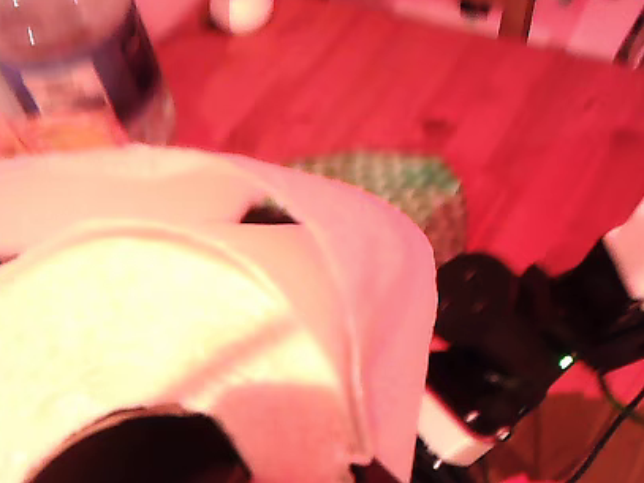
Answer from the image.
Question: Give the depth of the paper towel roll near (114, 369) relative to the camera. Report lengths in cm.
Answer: 12.5

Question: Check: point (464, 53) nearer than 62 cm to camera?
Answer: no

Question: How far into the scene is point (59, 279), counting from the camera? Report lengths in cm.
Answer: 12.7

